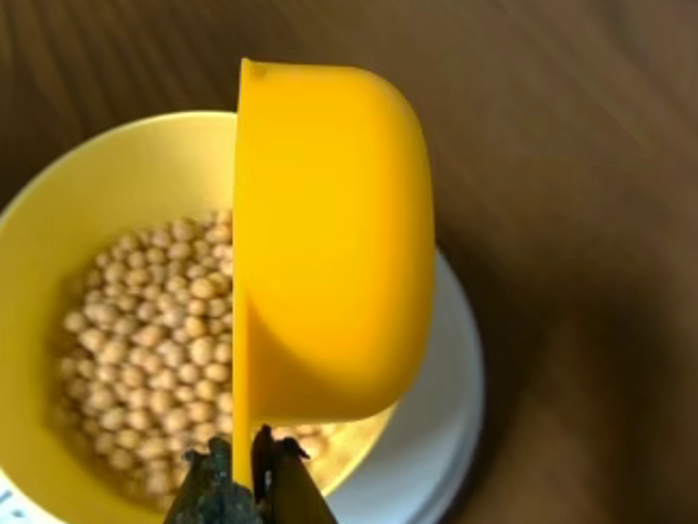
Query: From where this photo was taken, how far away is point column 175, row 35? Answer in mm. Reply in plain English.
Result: The camera sees point column 175, row 35 at a depth of 324mm.
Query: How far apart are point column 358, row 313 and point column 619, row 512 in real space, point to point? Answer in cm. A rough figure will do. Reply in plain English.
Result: Going straight from point column 358, row 313 to point column 619, row 512 covers 17cm.
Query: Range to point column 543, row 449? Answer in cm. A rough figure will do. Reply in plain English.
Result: From the lens, point column 543, row 449 is about 24cm away.
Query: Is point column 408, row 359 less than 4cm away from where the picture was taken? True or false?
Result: false
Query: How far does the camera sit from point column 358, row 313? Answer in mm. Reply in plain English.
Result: The estimated depth of point column 358, row 313 from the camera is 97mm.
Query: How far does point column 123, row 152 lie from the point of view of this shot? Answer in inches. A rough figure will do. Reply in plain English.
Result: From the lens, point column 123, row 152 is about 8in away.
